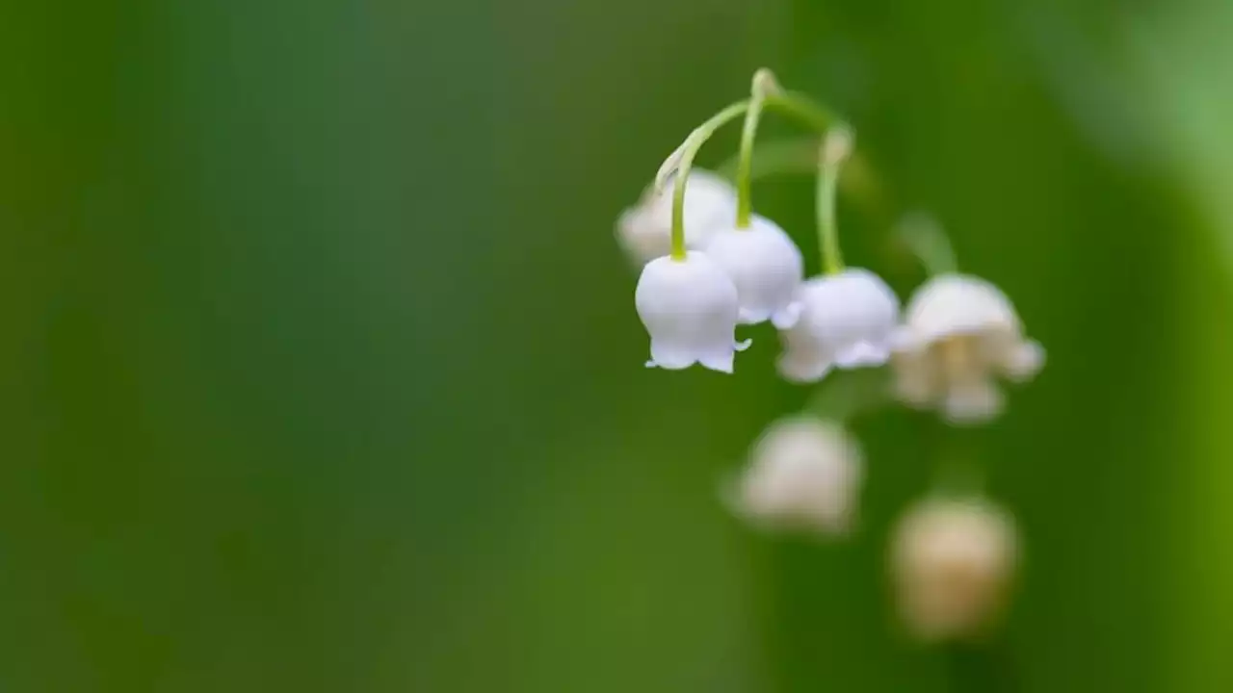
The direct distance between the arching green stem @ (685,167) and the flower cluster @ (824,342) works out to 13 millimetres.
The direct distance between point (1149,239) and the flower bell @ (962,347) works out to 28 millimetres.
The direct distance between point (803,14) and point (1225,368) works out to 33 millimetres.
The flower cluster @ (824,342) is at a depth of 98 millimetres.
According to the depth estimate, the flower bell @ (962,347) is 107 millimetres from the camera.
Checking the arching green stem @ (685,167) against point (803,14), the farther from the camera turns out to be point (803,14).
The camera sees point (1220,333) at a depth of 125 millimetres.
